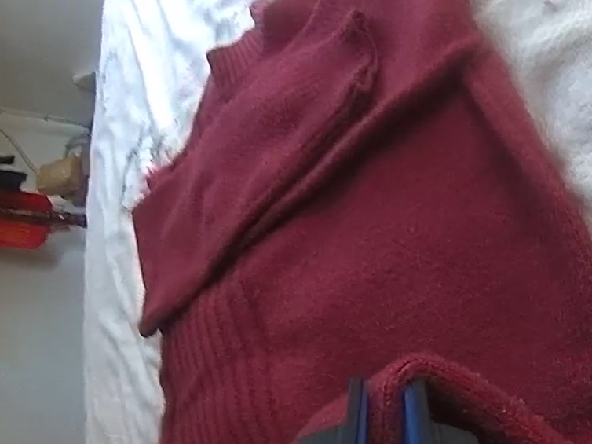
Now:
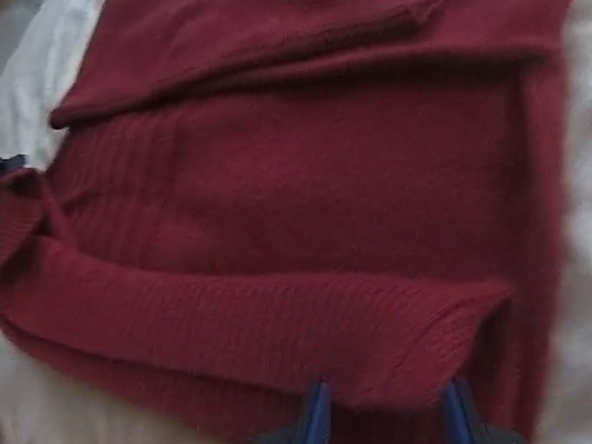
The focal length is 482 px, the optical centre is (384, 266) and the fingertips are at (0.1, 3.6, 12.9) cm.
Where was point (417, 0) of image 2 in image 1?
[356, 72]
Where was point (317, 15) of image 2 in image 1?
[294, 131]
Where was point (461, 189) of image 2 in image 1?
[473, 203]
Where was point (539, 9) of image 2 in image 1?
[445, 15]
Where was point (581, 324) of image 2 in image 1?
out of view
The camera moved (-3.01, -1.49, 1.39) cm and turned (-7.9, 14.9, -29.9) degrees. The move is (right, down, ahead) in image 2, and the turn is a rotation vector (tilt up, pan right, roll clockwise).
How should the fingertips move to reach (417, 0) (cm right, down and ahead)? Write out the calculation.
Same point in image 1: (356, 72)
Lens distortion: significant, but it mostly cancels in the depth
Without the rotation = (356, 72) rotated by (7.9, -14.9, 29.9) degrees = (356, -33)
Disparity in x = 356 − 417 = -61 px
Pixels from centre = 356 − 384 = -28 px
Depth = (focal length × move right − pixels from centre × move ahead) ÷ disparity = (482 × (-3.01) − (-28) × 1.39) ÷ (-61) = (-1450.82 − (-38.92)) ÷ (-61) = -1411.9 ÷ (-61) = 23.1 cm
Right of the camera ≈ 1.8 cm
Down from the camera ≈ -14.3 cm
From the fingertips = (right, down, depth) − fingertips = (1.8, -14.3, 23.1) − (0.1, 3.6, 12.9) = (1.7, -17.9, 10.2) cm
If I closed now, would that point be between the fingertips? no
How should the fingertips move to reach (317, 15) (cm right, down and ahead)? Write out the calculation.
Same point in image 1: (294, 131)
Lens distortion: too large to triangulate
Depth by eye ≈ 26.3 cm
Right of the camera ≈ -4.1 cm
Down from the camera ≈ -15.2 cm
From the fingertips = (right, down, depth) − fingertips = (-4.1, -15.2, 26.3) − (0.1, 3.6, 12.9) = (-4.2, -18.8, 13.4) cm
If I closed now, would that point be between the fingertips? no
